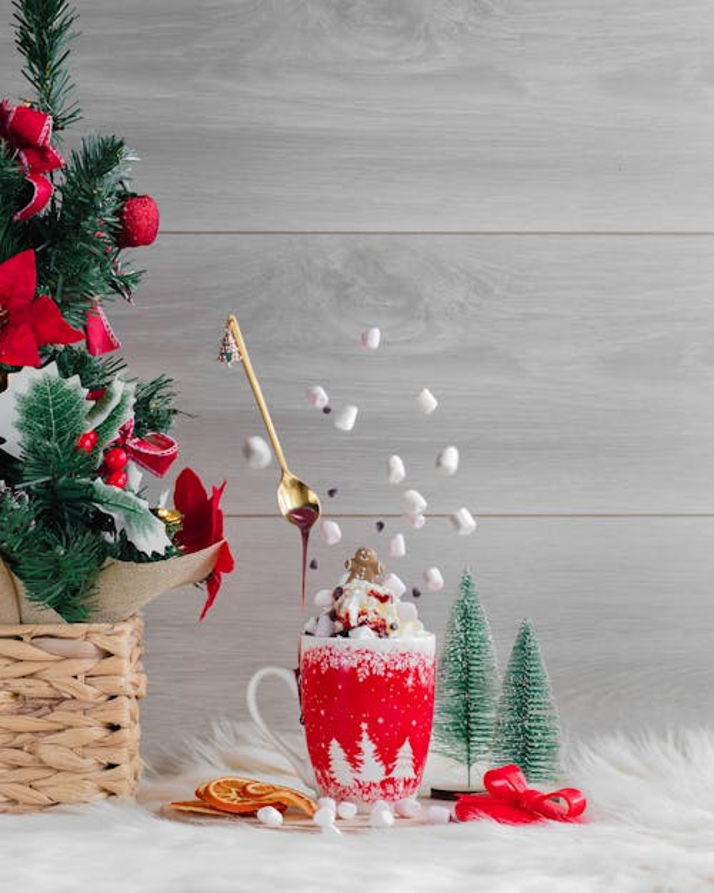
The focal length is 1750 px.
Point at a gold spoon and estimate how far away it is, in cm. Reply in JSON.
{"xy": [289, 485], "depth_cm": 115.2}
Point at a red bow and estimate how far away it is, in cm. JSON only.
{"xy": [519, 800], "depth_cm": 103.4}
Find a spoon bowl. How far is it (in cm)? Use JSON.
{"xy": [297, 502], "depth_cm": 115.6}
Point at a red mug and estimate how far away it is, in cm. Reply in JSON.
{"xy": [360, 715], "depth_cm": 104.9}
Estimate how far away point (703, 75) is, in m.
1.26
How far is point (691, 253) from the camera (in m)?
1.26
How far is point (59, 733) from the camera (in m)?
1.03
